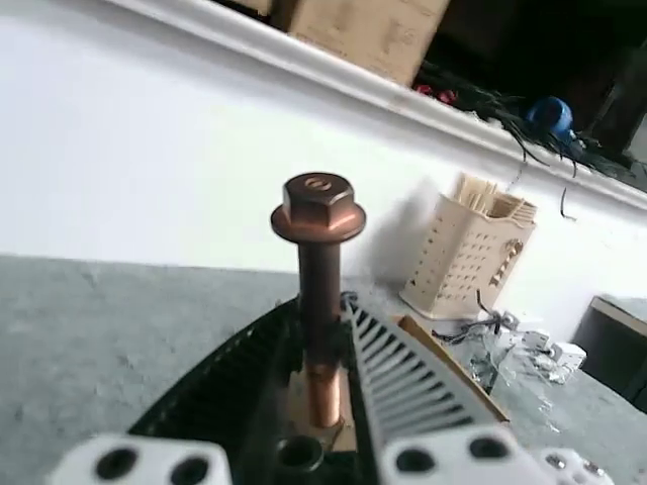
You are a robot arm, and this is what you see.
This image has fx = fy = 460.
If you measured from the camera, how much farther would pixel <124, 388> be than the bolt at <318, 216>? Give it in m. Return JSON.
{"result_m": 0.213}
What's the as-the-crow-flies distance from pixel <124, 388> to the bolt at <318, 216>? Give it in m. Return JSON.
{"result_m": 0.274}
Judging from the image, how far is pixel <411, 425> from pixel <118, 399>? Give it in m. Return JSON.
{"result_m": 0.278}
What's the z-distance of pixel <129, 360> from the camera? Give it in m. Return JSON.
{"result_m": 0.343}
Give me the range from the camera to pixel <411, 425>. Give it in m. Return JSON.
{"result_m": 0.080}
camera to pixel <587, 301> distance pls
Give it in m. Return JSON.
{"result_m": 1.061}
